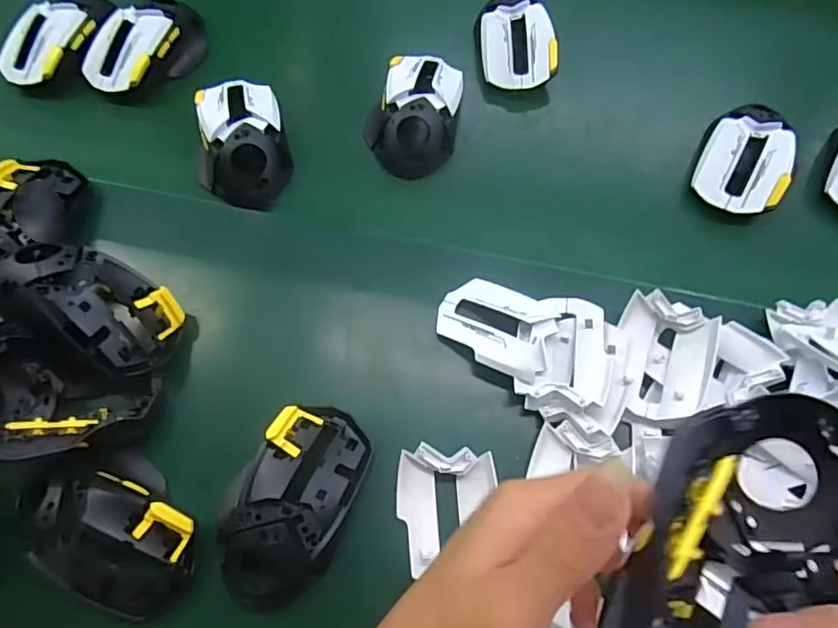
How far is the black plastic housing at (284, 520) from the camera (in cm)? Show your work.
Opposite edges: (331, 406), (244, 608)
True size ≈ 12.9 cm
Size in pixels = √((331 - 244)² + (608 - 406)²) = 220 px
Focal length ≈ 560 px
Depth = focal length · true size / size in pixels = 560 · 12.9 / 220 = 32.8 cm
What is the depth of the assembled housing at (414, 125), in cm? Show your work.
Opposite edges: (411, 55), (411, 180)
True size ≈ 10.3 cm
Size in pixels = 180 - 55 = 125 px
Depth = focal length · true size / size in pixels = 560 · 10.3 / 125 = 46.1 cm
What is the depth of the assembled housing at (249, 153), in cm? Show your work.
Opposite edges: (243, 79), (243, 208)
True size ≈ 10.4 cm
Size in pixels = 208 - 79 = 129 px
Depth = focal length · true size / size in pixels = 560 · 10.4 / 129 = 45.1 cm
